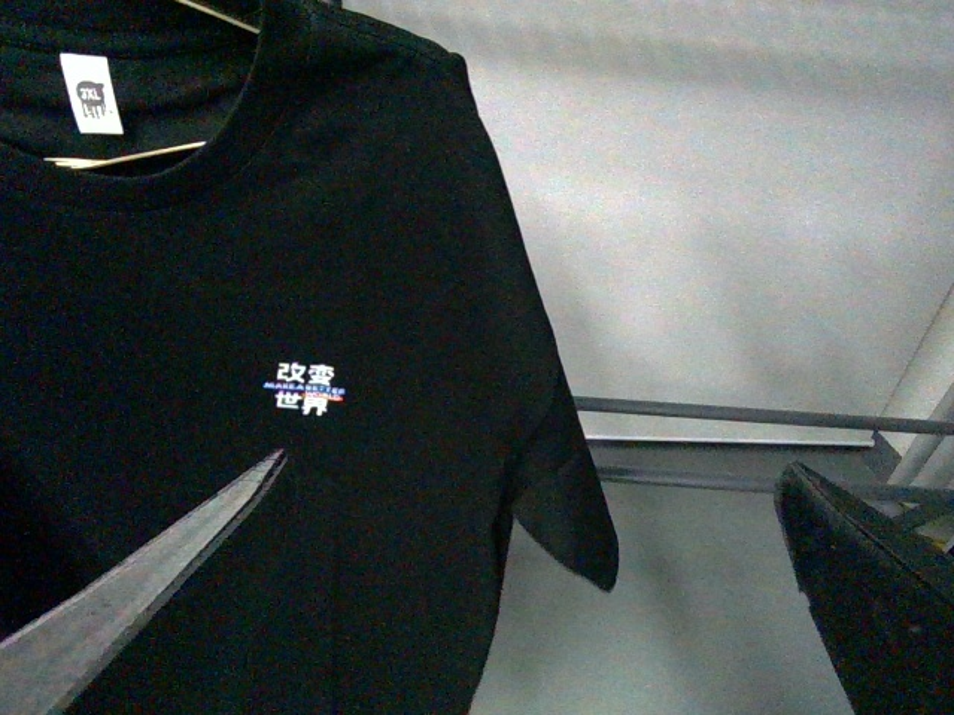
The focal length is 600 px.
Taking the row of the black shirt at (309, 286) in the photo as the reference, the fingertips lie below it.
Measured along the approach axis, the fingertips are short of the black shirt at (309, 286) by 8 inches.
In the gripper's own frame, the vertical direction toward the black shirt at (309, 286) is down.
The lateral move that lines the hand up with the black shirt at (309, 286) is 4 inches left.
